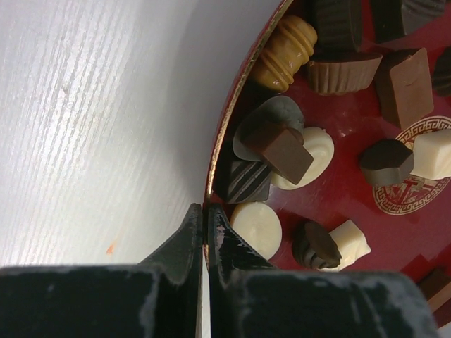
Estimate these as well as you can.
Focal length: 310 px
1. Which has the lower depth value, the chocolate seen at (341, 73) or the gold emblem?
The chocolate is in front.
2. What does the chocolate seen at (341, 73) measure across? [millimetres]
I'd estimate 17mm.
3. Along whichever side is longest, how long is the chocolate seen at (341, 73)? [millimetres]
Looks like 31mm.
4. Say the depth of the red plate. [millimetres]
216mm from the camera.
